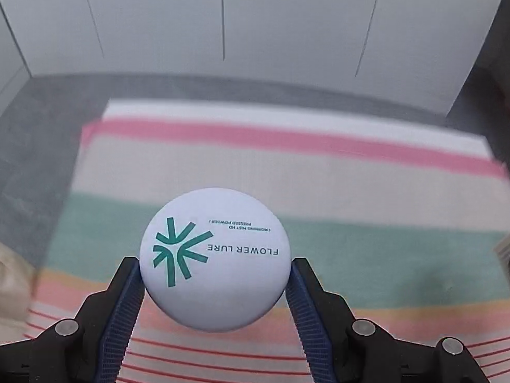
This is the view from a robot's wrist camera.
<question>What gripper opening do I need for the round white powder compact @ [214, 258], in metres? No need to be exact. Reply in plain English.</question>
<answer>The width across the round white powder compact @ [214, 258] works out to 0.05 metres.</answer>
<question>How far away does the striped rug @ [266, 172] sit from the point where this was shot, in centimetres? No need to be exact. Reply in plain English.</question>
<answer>The striped rug @ [266, 172] lies at roughly 32 centimetres from the camera.</answer>
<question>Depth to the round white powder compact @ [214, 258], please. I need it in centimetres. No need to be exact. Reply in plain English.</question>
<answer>Along the camera's viewing axis, the round white powder compact @ [214, 258] is 11 centimetres out.</answer>
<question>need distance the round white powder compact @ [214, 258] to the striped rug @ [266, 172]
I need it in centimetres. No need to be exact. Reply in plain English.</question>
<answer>The Euclidean distance from the round white powder compact @ [214, 258] to the striped rug @ [266, 172] measures 22 centimetres.</answer>
